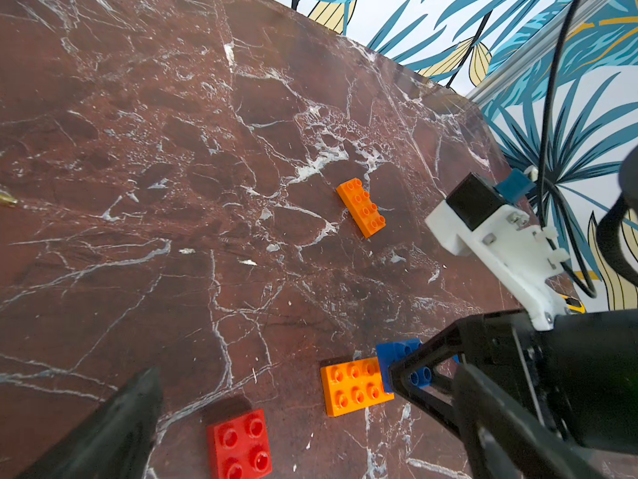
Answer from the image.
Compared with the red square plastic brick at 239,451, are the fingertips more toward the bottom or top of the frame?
The fingertips are closer to the top edge than the red square plastic brick at 239,451.
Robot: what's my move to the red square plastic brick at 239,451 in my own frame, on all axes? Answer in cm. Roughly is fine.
You'd move 4 cm to the left, 11 cm down and 3 cm forward.
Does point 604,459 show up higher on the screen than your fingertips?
No.
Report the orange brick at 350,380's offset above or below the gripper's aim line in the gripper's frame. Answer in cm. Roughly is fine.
The up/down move of the end effector in its own frame that lines it up with the orange brick at 350,380 is 14 cm down.
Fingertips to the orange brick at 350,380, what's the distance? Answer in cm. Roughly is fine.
It measures 17 cm.
